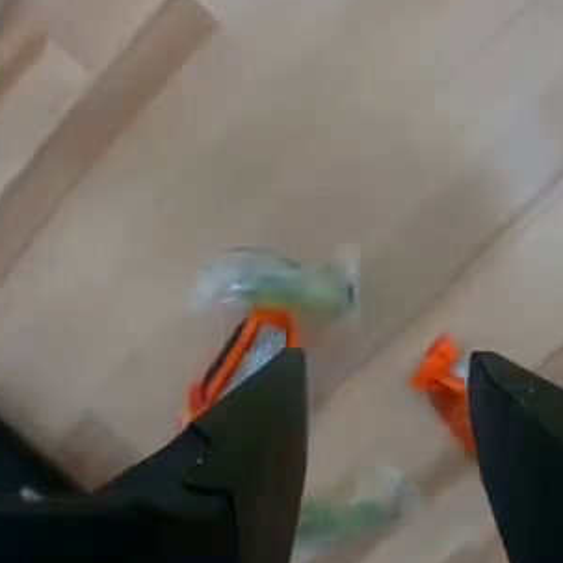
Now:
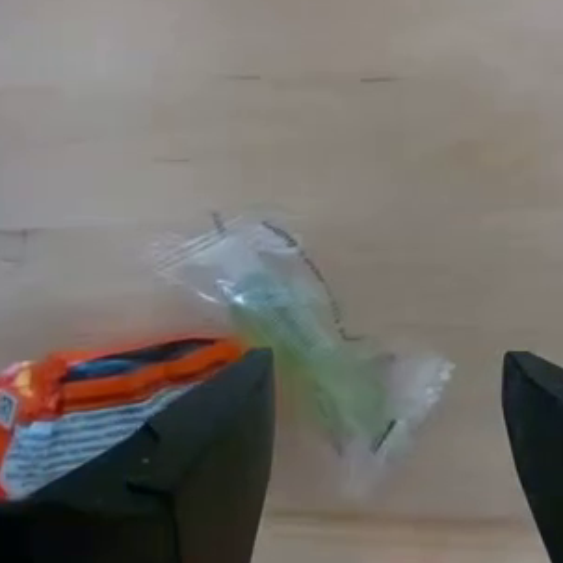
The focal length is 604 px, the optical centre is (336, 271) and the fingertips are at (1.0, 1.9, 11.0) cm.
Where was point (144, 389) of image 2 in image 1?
[237, 362]
